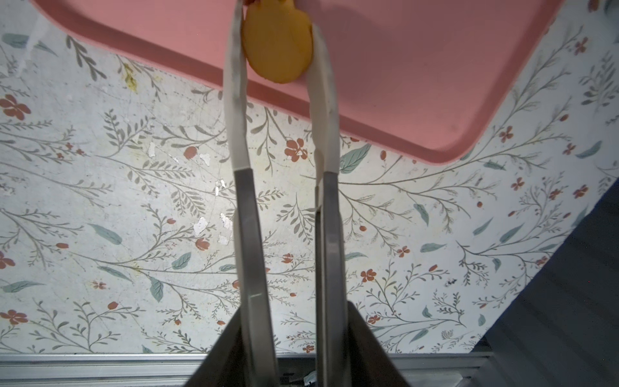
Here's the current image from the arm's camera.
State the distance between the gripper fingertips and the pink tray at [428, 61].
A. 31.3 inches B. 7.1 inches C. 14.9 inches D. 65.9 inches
B
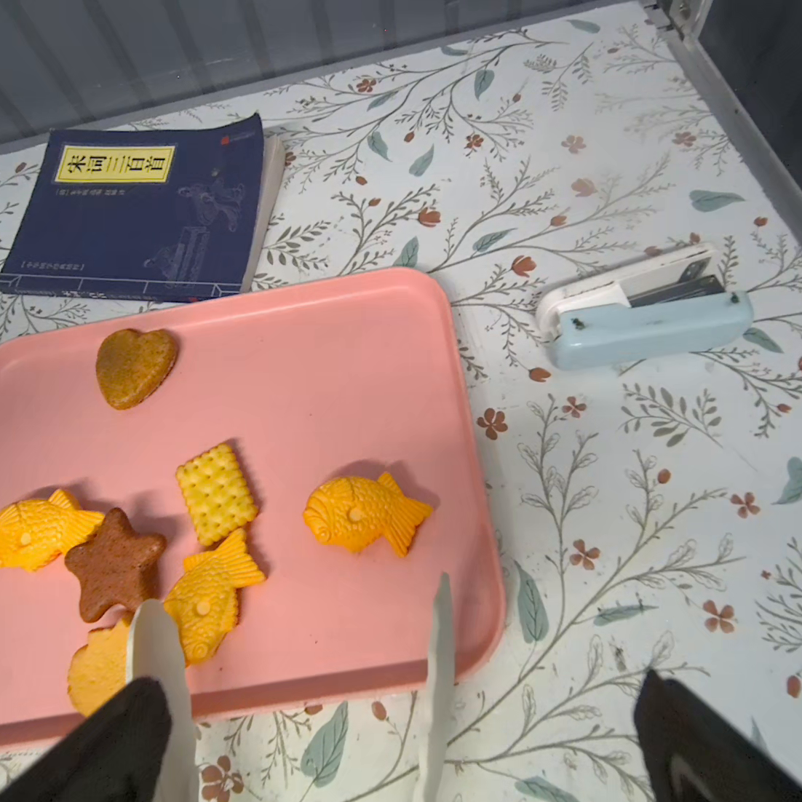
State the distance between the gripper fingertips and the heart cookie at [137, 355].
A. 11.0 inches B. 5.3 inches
A
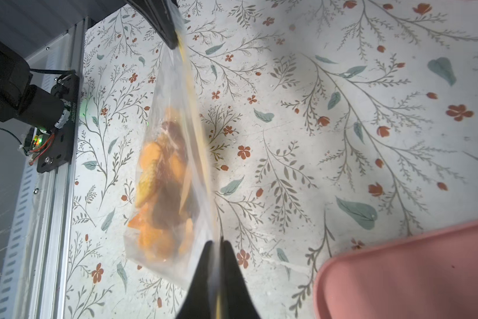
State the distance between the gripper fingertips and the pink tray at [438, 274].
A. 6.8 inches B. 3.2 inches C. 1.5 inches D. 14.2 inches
A
